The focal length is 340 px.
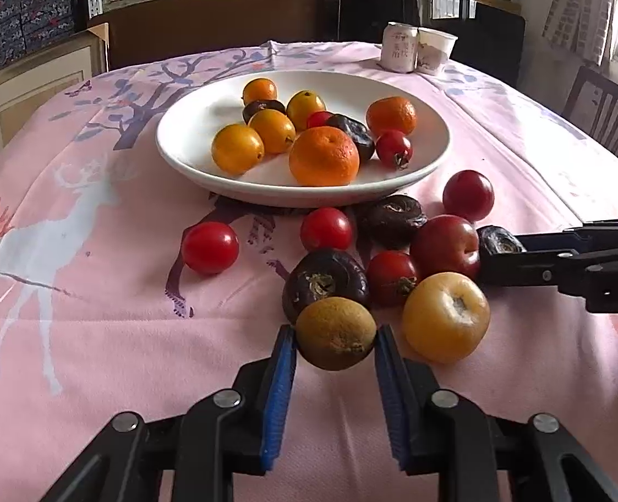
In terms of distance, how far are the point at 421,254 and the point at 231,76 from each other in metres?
0.453

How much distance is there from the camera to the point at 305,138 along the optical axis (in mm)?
213

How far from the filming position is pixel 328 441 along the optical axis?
12.2 centimetres

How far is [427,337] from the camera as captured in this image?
0.133 metres

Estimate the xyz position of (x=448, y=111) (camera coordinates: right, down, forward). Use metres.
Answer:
(0.182, -0.186, 0.395)

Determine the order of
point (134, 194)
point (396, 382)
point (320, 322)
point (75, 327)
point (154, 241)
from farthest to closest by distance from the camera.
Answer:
1. point (134, 194)
2. point (154, 241)
3. point (75, 327)
4. point (320, 322)
5. point (396, 382)

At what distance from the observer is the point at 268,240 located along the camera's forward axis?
0.207 m

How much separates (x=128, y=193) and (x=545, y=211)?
0.351 meters

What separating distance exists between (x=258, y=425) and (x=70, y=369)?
130 millimetres

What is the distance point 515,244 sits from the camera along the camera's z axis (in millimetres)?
181

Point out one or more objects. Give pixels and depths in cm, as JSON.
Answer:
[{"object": "paper cup", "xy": [436, 50], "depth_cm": 49.8}, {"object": "white oval plate", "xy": [199, 154], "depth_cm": 26.5}, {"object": "chair", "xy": [598, 110], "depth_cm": 64.4}, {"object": "yellow round fruit", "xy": [447, 317], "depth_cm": 13.1}, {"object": "can", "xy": [400, 47], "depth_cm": 49.8}, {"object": "small brown-yellow fruit", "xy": [337, 333], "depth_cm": 11.1}]

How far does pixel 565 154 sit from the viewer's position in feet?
1.088

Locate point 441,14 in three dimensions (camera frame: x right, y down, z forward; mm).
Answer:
(529, -990, 1073)

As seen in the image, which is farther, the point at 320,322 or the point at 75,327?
the point at 75,327

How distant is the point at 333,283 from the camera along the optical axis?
0.161 metres

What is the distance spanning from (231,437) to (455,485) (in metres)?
0.049

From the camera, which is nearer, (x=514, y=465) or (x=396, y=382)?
(x=514, y=465)

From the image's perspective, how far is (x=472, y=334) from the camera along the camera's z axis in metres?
0.129
